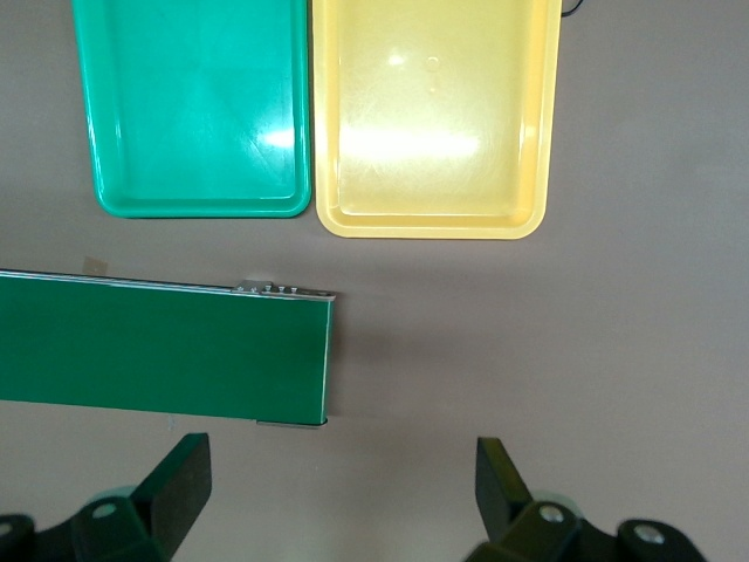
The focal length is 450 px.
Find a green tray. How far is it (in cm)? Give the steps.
Location: (196, 90)
Edges: (85, 109), (308, 107)
Span in the image = √((308 − 85)² + (109 − 107)²) = 223 px
True span ≈ 25.1 cm
Distance = focal length × true span / span in the image = 450 × 25.1 / 223 = 50.7 cm
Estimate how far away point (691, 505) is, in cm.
62.6
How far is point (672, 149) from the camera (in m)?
0.532
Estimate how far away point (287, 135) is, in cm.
53.3
